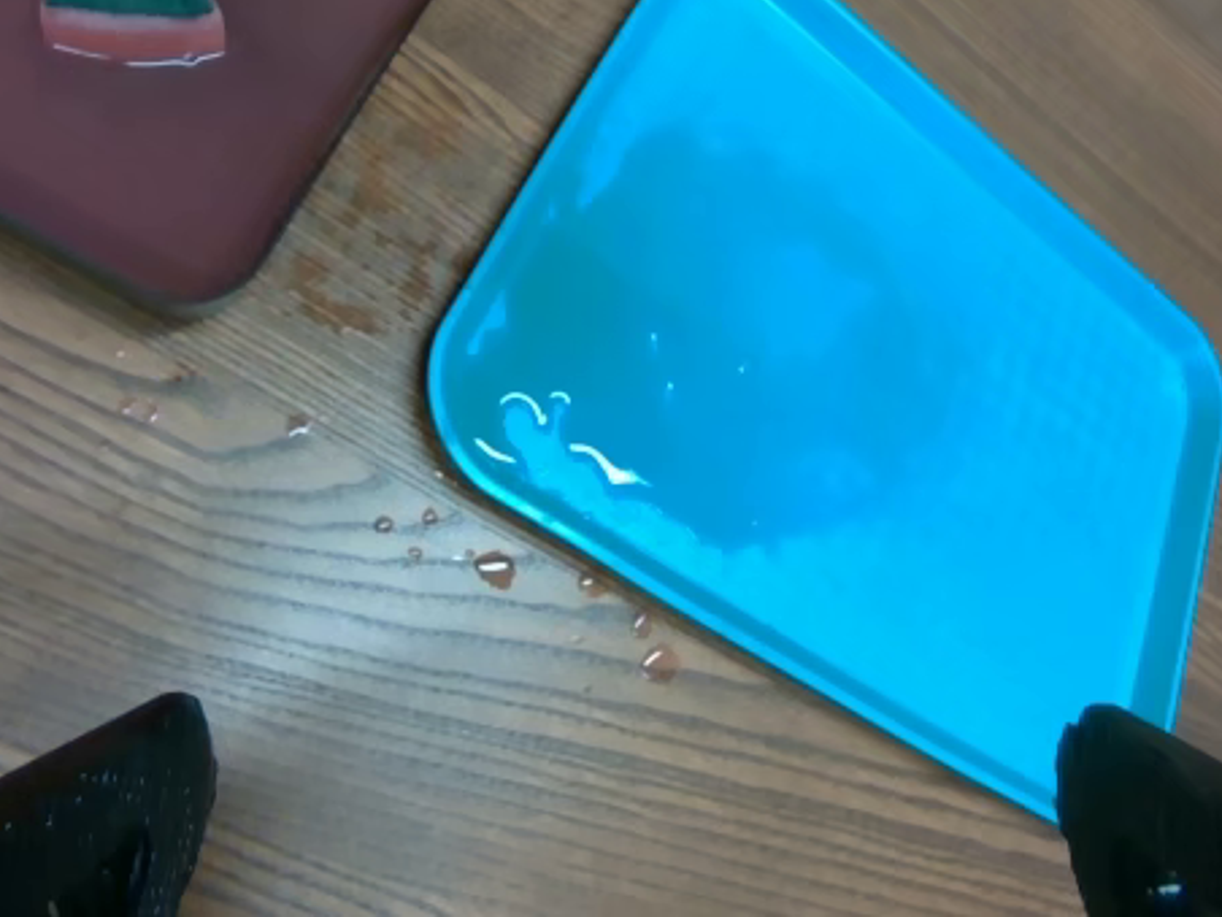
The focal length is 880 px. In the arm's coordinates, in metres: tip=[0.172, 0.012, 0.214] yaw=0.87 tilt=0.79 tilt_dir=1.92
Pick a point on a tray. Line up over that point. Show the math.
Tray: at (817, 377)
Going straight down, the gripper lands at: (329, 652)
Gap right in the image ≈ 0.202 m
Gap up in the image ≈ 0.120 m
Image right, in the arm's axes = (cos(yaw), sin(yaw)) = (cos(0.87), sin(0.87)) = (0.645, 0.764)
Image up, in the arm's axes = (-sin(yaw), cos(yaw)) = (-0.764, 0.645)
Move = gap right × image right + gap up × image up = 0.202 × (0.645, 0.764) + 0.120 × (-0.764, 0.645) = (0.039, 0.232) m
Goal = tip + move = (0.172, 0.012) + (0.039, 0.232) = (0.211, 0.244) m
Length of the move = √(0.039² + 0.232²) = 0.235 m
Lined up before moving (within 0.02 m)? 0.235 ≥ 0.02, so no
